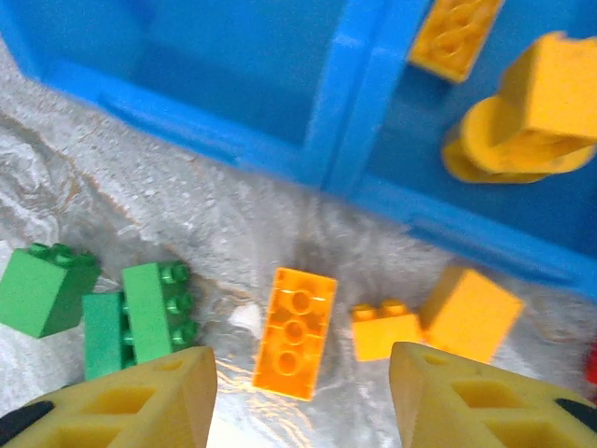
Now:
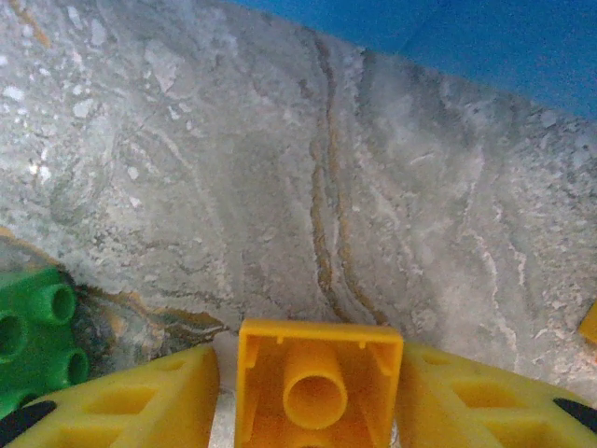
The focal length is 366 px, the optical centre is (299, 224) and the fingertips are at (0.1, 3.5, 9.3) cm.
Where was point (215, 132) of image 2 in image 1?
[259, 216]
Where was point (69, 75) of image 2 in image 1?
[207, 190]
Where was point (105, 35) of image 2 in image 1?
[224, 177]
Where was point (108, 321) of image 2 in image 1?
[203, 291]
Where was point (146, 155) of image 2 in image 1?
[232, 222]
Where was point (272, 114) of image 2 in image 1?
[282, 211]
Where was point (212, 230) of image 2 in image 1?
[253, 255]
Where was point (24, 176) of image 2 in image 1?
[182, 226]
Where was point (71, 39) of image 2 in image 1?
[211, 177]
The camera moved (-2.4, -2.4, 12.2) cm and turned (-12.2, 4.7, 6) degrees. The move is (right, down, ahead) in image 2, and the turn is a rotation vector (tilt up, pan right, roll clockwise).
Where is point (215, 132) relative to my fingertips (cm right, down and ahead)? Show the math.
In image 1: (259, 216)
Lens distortion: small, but the point shifts too little to triangulate reliably
Depth by eye ≈ 8.6 cm
Right of the camera = (x - centre x) × depth / focal length = (215 - 299) × 8.6 / 366 = -2.0 cm
Down from the camera = (y - centre y) × depth / focal length = (132 - 224) × 8.6 / 366 = -2.2 cm
Offset = (right, down, depth) - fingertips = (-2.0, -2.2, 8.6) - (0.1, 3.5, 9.3) = (-2.1, -5.7, -0.7) cm
Between the fingers? no
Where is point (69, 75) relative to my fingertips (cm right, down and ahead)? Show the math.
In image 1: (207, 190)
Lens distortion: small
Without the rotation = (207, 190) rotated by (12.2, -4.7, -6) degrees = (162, 119)
Disparity in x = 162 - 69 = 93 px
Pixels from centre = 162 - 299 = -137 px
Depth = (focal length × move right - pixels from centre × move ahead) / disparity = (366 × (-2.4) - (-137) × 12.2) / 93 = (-878.4 - (-1671.4)) / 93 = 793 / 93 = 8.5 cm
Right of the camera = (x - centre x) × depth / focal length = (69 - 299) × 8.5 / 366 = -5.3 cm
Down from the camera = (y - centre y) × depth / focal length = (75 - 224) × 8.5 / 366 = -3.5 cm
Offset = (right, down, depth) - fingertips = (-5.3, -3.5, 8.5) - (0.1, 3.5, 9.3) = (-5.4, -7.0, -0.8) cm
Between the fingers? no
